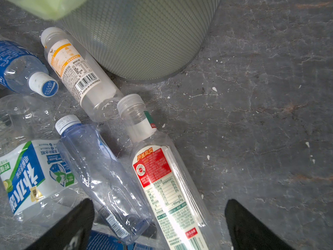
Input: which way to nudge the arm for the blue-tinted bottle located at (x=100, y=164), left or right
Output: left
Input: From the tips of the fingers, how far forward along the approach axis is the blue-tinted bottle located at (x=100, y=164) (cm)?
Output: 8.3
